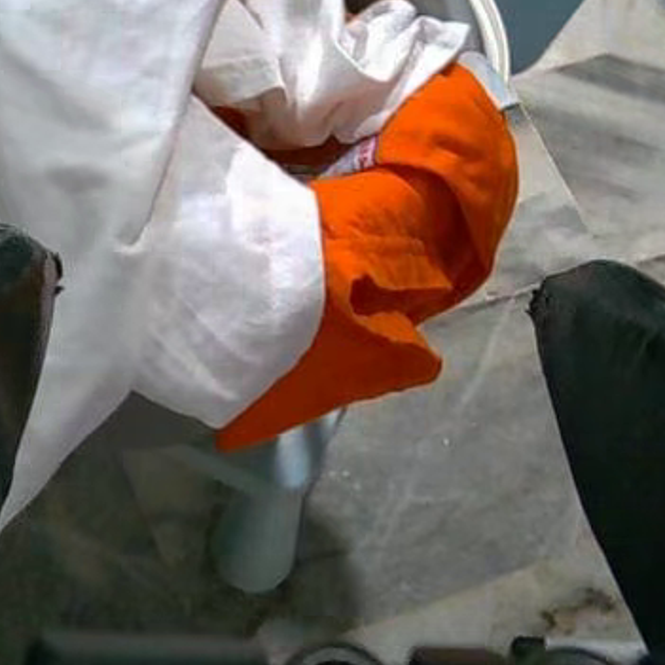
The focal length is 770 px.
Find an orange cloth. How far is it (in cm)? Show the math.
Pixel: (412, 235)
Edges: (334, 408), (459, 65)
Size in the image = sqrt((459 - 334)^2 + (408 - 65)^2) = 365 px
Real size: about 15.4 cm
Distance from the camera = focal length * real size / size in the image = 770 * 15.4 / 365 = 32.5 cm
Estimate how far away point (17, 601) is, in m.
0.745
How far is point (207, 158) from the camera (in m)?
0.274
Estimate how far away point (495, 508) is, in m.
0.833
